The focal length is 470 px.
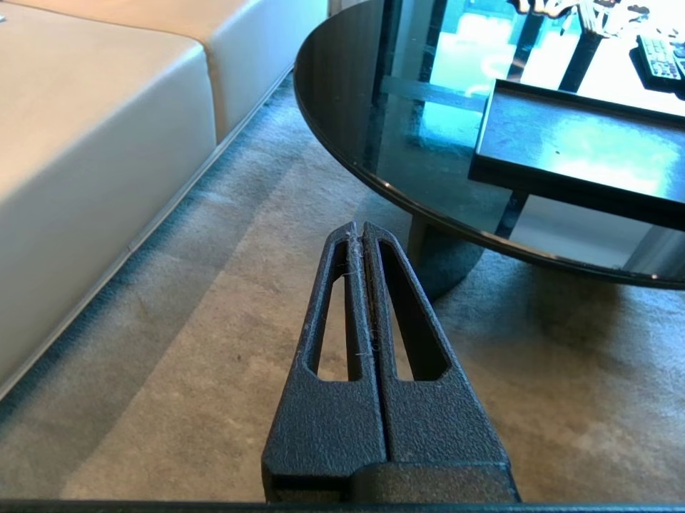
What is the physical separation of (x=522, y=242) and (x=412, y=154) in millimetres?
201

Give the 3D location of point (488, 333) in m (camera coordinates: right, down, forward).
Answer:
(0.302, 0.163, 0.991)

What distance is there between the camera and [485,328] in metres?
1.002

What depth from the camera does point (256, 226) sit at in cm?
117.7

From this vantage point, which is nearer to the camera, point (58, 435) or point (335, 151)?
point (335, 151)

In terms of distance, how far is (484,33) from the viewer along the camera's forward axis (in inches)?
39.23

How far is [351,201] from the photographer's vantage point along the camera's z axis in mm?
1263

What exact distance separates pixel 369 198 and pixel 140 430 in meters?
0.785

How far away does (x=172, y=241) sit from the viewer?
112.3 centimetres

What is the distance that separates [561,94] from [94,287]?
2.855ft

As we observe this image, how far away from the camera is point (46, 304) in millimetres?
713

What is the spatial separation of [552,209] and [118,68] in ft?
2.501

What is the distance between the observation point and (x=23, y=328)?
683 mm

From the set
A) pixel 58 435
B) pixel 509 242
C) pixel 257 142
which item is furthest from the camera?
pixel 257 142

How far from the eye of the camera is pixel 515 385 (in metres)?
0.916

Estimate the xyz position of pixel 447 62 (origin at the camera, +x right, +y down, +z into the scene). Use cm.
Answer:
(19.3, -36.0, 88.6)

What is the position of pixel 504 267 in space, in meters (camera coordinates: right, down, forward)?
(0.377, 0.028, 1.122)

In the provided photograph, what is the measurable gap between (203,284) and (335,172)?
519mm

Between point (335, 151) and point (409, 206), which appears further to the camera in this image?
point (335, 151)

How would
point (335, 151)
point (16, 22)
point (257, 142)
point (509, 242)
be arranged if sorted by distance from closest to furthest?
point (509, 242)
point (335, 151)
point (16, 22)
point (257, 142)

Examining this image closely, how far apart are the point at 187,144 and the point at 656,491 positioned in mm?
1096

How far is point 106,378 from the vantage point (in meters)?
0.858

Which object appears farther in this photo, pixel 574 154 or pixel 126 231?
pixel 126 231
